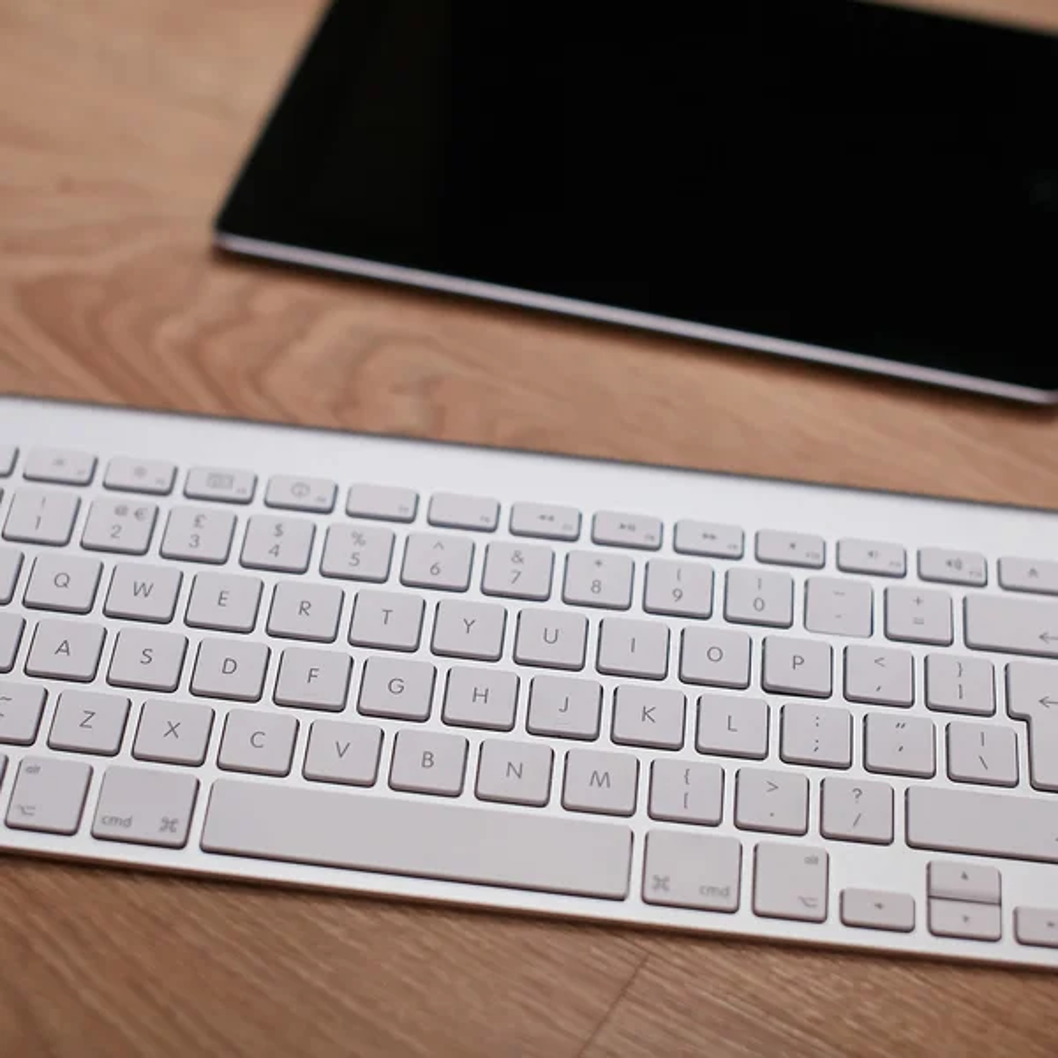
Q: Need to know the nearer one: the surface at [960, 117] or the arrow key at [965, 919].
A: the arrow key at [965, 919]
Q: Need to know the nearer one: the surface at [919, 893] or the surface at [847, 392].
A: the surface at [919, 893]
Q: I want to know how far the surface at [914, 365] is from the camera. Give it in inches.
A: approx. 16.6 in
